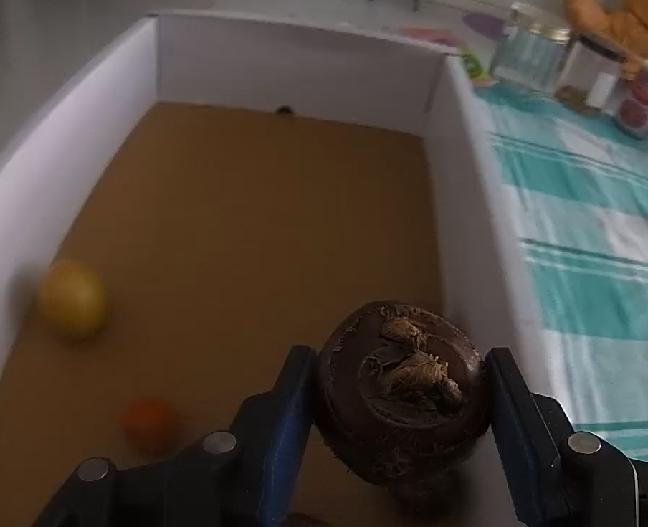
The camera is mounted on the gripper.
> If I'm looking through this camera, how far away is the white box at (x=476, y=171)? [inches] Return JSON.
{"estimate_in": 10.0}
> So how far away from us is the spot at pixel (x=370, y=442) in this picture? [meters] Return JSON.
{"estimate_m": 0.096}
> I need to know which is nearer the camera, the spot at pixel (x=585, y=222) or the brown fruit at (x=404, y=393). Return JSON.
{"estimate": "brown fruit at (x=404, y=393)"}
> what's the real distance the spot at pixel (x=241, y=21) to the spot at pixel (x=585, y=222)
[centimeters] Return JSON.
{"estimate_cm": 38.7}
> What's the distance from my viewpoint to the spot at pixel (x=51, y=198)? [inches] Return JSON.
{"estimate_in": 10.3}
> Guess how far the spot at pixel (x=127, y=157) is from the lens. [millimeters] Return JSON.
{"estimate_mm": 355}
